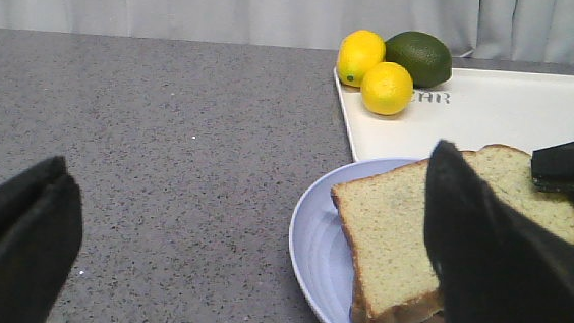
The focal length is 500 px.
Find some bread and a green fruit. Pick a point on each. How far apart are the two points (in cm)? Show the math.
Bread: pixel (381, 208), depth ~ 34.5 cm
Green fruit: pixel (417, 50), depth ~ 62.4 cm
Offset across the image ~ 17.0 cm
Depth offset = 62.4 - 34.5 = 27.9 cm
Distance = sqrt(offset across the image**2 + depth offset**2) = sqrt(17.0**2 + 27.9**2) = 32.7 cm
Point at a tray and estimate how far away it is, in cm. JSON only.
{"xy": [527, 111], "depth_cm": 61.7}
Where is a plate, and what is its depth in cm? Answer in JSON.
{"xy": [320, 253], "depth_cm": 36.8}
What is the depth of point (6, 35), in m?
0.744
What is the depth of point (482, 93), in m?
0.655
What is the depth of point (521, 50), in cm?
77.1
